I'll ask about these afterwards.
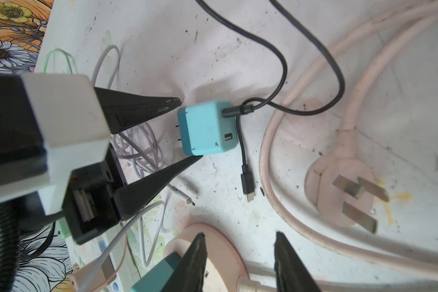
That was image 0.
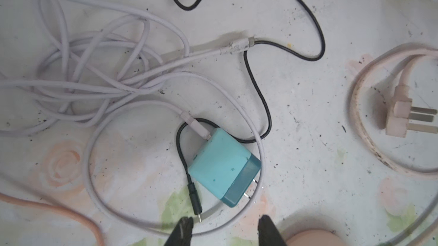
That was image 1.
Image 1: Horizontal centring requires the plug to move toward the left.
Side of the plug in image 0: right.
